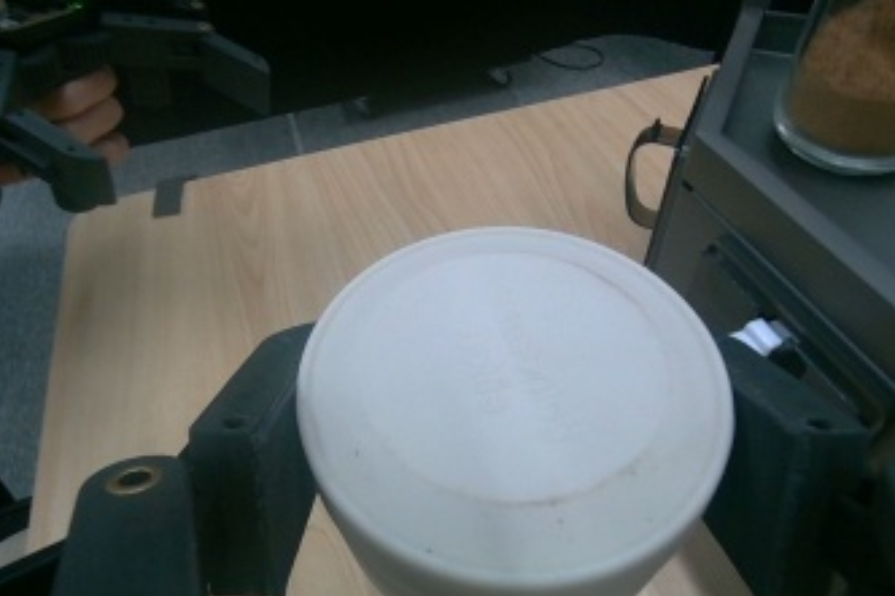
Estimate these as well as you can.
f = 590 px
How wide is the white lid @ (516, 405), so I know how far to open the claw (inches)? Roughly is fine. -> Approx. 2 inches
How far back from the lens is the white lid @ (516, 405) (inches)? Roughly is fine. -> Approx. 3 inches
